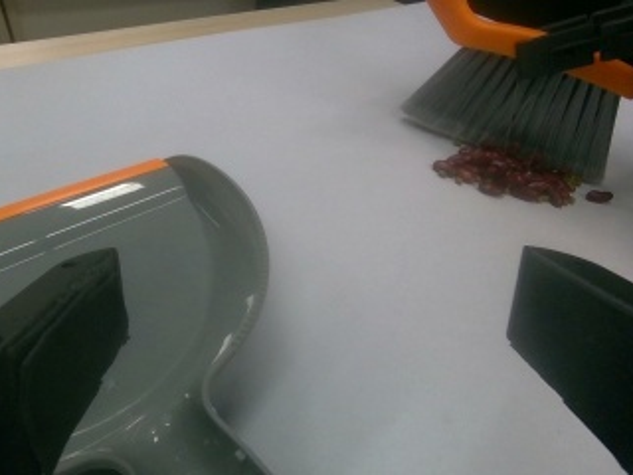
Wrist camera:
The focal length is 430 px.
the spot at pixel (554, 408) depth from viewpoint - 17.9 cm
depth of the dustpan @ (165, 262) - 19.1 cm
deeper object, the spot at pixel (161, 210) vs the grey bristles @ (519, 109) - The grey bristles @ (519, 109)
